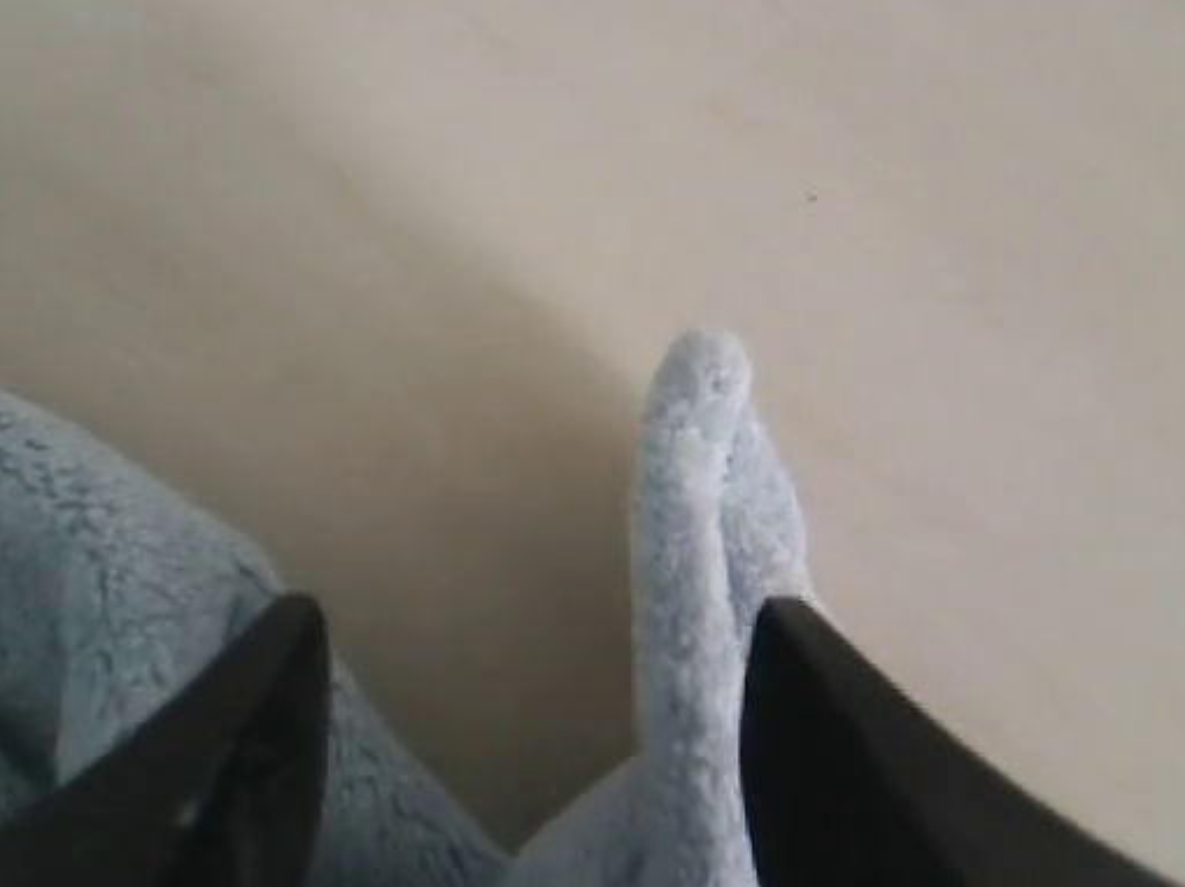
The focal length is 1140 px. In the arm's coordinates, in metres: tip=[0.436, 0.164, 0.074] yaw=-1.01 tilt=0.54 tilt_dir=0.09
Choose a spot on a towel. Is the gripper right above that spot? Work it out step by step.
Towel: pixel (22, 594)
Going straight down, the gripper lands at: (419, 611)
Error right in the picture ≈ -0.058 m
Error up in the picture ≈ 0.005 m
Picture right, in the arm's axes = (cos(yaw), sin(yaw)) = (cos(-1.01), sin(-1.01)) = (0.532, -0.847)
Picture up, in the arm's axes = (-sin(yaw), cos(yaw)) = (0.847, 0.532)
Move = error right · picture right + error up · picture up = -0.058 · (0.532, -0.847) + 0.005 · (0.847, 0.532) = (-0.027, 0.052) m
New position = tip + move = (0.436, 0.164) + (-0.027, 0.052) = (0.409, 0.216) m
Length of the move = √((-0.027)² + 0.052²) = 0.059 m
Lined up (within 0.02 m)? 0.059 ≥ 0.02, so no
